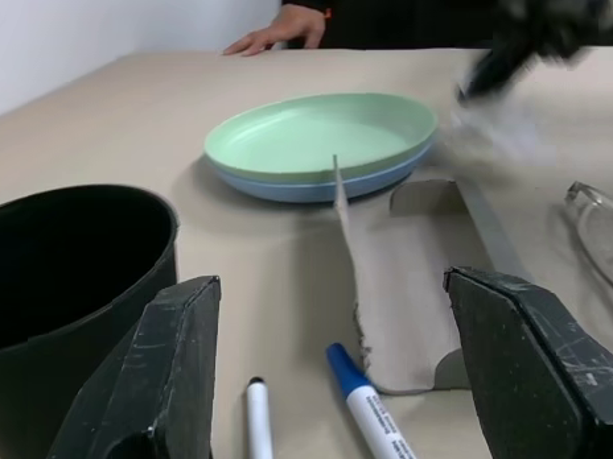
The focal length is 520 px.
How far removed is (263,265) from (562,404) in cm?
24.8

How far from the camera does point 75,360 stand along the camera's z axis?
124mm

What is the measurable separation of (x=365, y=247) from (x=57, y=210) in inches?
7.18

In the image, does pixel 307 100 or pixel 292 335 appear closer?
pixel 292 335

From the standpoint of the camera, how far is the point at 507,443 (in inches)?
3.09

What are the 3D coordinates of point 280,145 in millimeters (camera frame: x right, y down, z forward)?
(-23, -72, 449)

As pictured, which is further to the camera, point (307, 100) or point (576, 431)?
point (307, 100)

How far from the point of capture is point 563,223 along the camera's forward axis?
310 millimetres

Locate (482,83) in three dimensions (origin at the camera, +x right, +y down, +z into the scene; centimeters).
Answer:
(12.3, -10.2, 36.8)

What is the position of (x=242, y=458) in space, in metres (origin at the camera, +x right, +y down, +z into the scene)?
(-0.025, 0.090, 0.202)

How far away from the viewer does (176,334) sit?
71 millimetres

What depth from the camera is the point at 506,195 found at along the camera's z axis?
1.114ft

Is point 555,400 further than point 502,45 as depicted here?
No

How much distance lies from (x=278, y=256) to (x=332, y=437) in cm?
12.8

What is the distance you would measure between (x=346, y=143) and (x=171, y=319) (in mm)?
383

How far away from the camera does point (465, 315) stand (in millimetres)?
100

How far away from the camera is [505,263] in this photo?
28.5 centimetres

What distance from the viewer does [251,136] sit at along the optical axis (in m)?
0.470

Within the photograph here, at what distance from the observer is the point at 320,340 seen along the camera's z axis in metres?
0.251

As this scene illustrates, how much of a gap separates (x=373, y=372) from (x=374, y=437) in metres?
0.039

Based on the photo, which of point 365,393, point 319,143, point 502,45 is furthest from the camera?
point 319,143

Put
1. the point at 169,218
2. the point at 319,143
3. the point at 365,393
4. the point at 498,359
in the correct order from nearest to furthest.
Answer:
the point at 498,359 < the point at 169,218 < the point at 365,393 < the point at 319,143

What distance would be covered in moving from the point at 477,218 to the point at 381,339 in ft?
0.384
